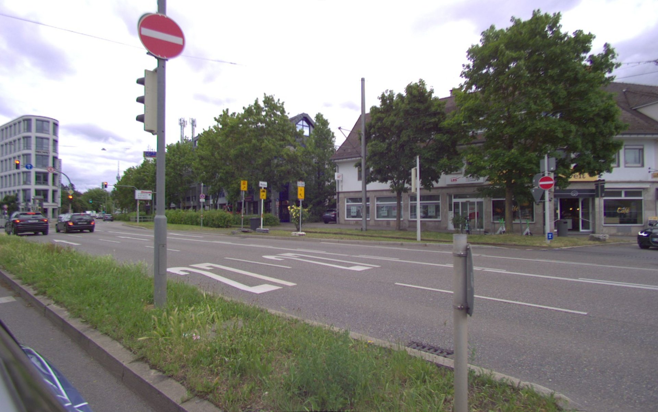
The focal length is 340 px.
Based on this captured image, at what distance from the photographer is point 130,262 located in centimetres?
1002

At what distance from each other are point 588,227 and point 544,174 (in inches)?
351

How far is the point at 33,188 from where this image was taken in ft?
224

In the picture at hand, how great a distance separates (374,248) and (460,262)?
4686 millimetres

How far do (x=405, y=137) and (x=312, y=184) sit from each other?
798 inches

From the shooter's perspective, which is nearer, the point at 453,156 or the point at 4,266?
the point at 4,266

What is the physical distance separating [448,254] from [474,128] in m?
9.37

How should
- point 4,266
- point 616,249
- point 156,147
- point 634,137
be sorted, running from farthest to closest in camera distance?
point 634,137
point 616,249
point 4,266
point 156,147

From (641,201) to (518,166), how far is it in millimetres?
14445

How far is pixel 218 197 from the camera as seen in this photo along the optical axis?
163ft

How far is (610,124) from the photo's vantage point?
52.0 feet

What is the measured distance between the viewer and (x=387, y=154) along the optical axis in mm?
23398

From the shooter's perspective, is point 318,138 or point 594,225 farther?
point 318,138

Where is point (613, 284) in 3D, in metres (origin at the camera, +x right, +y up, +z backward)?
(5.87, -1.56, -6.93)

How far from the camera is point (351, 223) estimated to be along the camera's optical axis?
33.1 m

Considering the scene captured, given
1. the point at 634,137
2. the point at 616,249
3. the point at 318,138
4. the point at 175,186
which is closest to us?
the point at 616,249

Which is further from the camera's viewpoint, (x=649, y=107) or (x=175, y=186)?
(x=175, y=186)

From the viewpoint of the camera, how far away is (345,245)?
15474mm

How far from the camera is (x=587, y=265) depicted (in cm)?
956

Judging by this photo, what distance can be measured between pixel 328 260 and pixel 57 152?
8548 cm

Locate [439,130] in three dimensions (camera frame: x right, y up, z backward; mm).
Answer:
(7277, 4530, -21576)

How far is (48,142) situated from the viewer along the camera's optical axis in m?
70.2

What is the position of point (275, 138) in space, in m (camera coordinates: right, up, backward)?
(-5.03, 6.66, -35.60)
